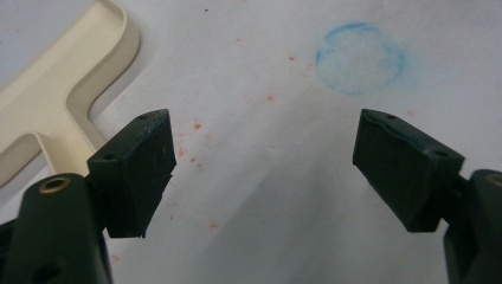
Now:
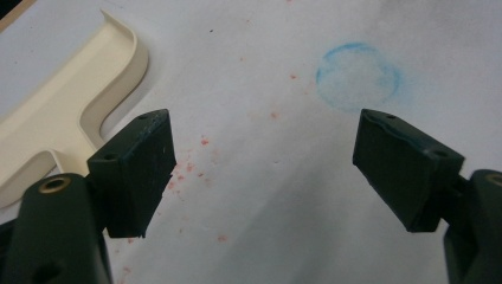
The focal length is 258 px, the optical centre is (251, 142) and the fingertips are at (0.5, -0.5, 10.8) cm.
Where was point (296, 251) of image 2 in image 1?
[291, 240]
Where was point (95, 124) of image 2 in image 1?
[83, 107]
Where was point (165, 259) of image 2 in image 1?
[154, 247]
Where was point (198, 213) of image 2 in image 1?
[189, 200]
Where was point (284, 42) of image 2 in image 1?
[283, 21]
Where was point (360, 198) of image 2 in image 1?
[360, 185]
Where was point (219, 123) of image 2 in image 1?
[213, 106]
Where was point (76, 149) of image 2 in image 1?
[62, 132]
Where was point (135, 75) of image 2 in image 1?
[125, 56]
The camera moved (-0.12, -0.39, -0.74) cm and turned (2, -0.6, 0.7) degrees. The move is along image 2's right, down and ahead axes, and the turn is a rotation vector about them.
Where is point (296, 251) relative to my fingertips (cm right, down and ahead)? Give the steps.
Match in image 1: (291, 240)
Lens distortion: small
Without the rotation = (291, 240) rotated by (-2, 0.6, -0.7) degrees = (296, 250)
Parallax in y = 250 − 251 = -1 px, too small to triangulate
Depth ≈ 12.1 cm
Right of the camera = (x − centre x) × depth / focal length = (296 − 251) × 12.1 / 258 = 2.1 cm
Down from the camera = (y − centre y) × depth / focal length = (251 − 142) × 12.1 / 258 = 5.1 cm
From the fingertips = (right, down, depth) − fingertips = (2.1, 5.1, 12.1) − (0.5, -0.5, 10.8) = (1.6, 5.6, 1.3) cm
Would closing now pinch that exact spot? no
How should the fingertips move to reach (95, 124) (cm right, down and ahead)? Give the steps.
Match in image 1: (83, 107)
Lens distortion: small
Without the rotation = (83, 107) rotated by (-2, 0.6, -0.7) degrees = (87, 118)
Parallax in x = 87 − 95 = -8 px, too small to triangulate
Depth ≈ 18.5 cm
Right of the camera = (x − centre x) × depth / focal length = (95 − 251) × 18.5 / 258 = -11.2 cm
Down from the camera = (y − centre y) × depth / focal length = (124 − 142) × 18.5 / 258 = -1.3 cm
From the fingertips = (right, down, depth) − fingertips = (-11.2, -1.3, 18.5) − (0.5, -0.5, 10.8) = (-11.7, -0.8, 7.7) cm
Would closing now pinch that exact spot? no
